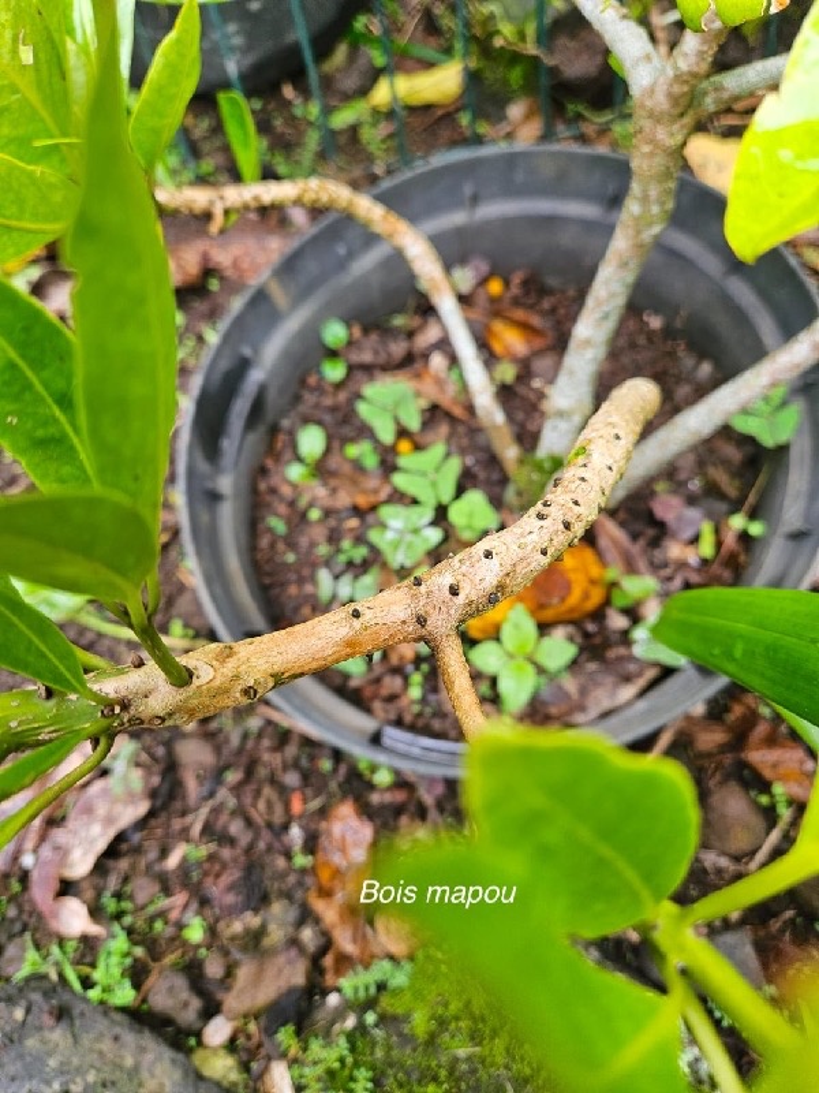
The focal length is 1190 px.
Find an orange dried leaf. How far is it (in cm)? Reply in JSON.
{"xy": [553, 593], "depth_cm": 62.6}
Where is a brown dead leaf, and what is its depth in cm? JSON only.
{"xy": [344, 890], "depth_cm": 61.7}
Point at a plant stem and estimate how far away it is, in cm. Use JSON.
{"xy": [404, 601], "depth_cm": 40.3}
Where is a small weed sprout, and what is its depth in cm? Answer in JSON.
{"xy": [520, 659], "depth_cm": 60.8}
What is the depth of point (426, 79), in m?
0.841
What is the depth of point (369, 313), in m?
0.720
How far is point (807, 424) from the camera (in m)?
0.611
